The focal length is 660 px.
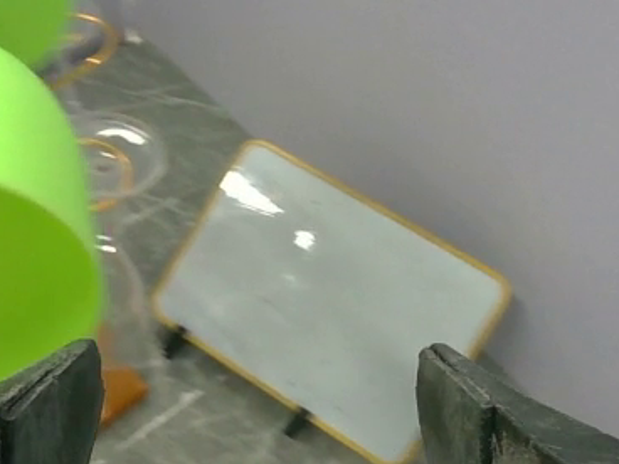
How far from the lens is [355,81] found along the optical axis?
0.692 m

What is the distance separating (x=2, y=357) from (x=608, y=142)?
1.554 feet

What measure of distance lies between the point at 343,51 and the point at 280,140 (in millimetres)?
186

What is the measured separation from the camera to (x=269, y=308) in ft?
2.125

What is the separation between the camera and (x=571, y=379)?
649 mm

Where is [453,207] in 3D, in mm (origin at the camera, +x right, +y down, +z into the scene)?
(143, -24, 668)

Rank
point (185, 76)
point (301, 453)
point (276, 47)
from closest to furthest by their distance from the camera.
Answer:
1. point (301, 453)
2. point (276, 47)
3. point (185, 76)

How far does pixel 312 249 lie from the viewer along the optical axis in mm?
650

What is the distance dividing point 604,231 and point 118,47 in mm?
726

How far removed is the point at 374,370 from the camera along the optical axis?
0.621 meters

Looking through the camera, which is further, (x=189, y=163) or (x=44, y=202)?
(x=189, y=163)

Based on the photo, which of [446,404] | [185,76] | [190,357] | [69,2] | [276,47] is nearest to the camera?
[446,404]

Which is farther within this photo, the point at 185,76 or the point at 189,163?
the point at 185,76

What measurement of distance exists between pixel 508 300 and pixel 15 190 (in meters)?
0.592

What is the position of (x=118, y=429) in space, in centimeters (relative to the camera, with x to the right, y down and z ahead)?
(-18.2, 18.8, 61.1)

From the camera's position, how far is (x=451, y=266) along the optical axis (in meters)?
0.625

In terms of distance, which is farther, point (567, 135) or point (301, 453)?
point (301, 453)

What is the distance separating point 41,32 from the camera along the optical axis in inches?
10.95

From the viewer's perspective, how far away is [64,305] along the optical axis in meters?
0.166

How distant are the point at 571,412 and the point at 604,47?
0.370 m

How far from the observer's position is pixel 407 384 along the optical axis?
61.4cm

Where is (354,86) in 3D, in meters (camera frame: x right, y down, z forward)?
(0.046, -0.150, 0.698)

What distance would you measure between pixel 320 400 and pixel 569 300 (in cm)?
24.8
